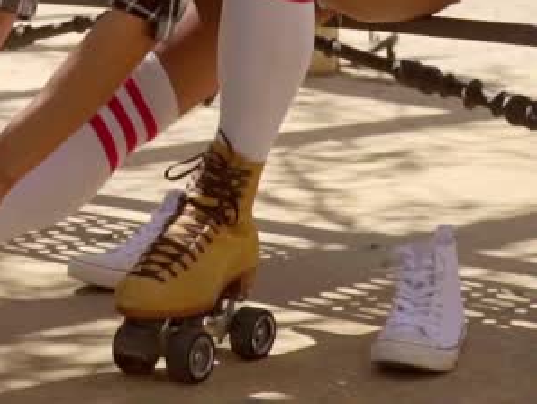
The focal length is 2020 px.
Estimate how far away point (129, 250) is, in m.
3.391
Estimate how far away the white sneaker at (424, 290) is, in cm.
292.8
